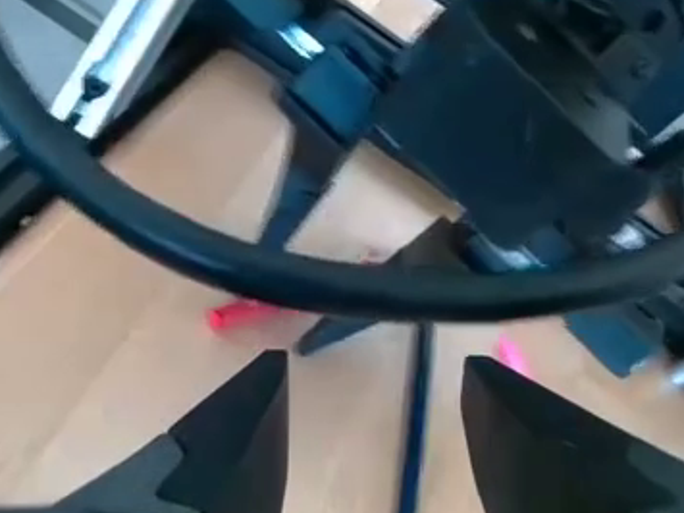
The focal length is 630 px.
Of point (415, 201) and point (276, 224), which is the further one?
point (415, 201)

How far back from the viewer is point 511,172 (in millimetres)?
138

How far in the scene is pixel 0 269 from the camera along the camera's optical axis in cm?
19.4

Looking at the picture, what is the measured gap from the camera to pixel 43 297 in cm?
19.4

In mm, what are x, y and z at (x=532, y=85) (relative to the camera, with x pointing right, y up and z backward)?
(38, 34, -129)

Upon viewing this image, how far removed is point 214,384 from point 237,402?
126mm

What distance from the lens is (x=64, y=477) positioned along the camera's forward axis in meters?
0.167

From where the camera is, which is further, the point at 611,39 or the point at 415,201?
the point at 415,201

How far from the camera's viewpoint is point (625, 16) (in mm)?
173

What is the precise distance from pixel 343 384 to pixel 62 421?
9.9 centimetres

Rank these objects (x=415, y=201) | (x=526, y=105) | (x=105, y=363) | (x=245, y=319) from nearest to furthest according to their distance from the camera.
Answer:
(x=526, y=105) < (x=105, y=363) < (x=245, y=319) < (x=415, y=201)

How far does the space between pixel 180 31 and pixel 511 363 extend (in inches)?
8.55

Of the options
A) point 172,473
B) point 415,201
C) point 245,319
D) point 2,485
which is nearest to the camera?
point 172,473

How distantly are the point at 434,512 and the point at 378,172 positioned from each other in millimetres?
164

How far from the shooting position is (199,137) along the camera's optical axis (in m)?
0.268

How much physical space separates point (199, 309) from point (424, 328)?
9.9 cm

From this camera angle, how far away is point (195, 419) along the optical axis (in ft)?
0.259

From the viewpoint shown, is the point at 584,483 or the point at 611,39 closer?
the point at 584,483

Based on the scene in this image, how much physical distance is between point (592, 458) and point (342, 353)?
0.563ft

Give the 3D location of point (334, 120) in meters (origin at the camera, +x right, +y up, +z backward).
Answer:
(-0.003, 0.040, -0.188)

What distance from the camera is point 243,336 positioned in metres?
0.223

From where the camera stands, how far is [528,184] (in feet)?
0.452

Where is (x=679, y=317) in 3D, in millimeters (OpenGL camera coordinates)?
(179, -33, -339)
